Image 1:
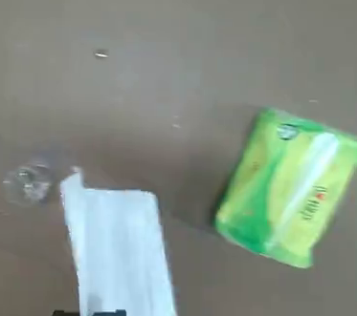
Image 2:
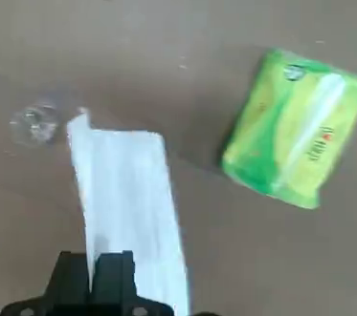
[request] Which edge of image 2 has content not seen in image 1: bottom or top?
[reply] bottom
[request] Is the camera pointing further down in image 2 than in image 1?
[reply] yes
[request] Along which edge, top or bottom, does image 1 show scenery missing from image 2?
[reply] top
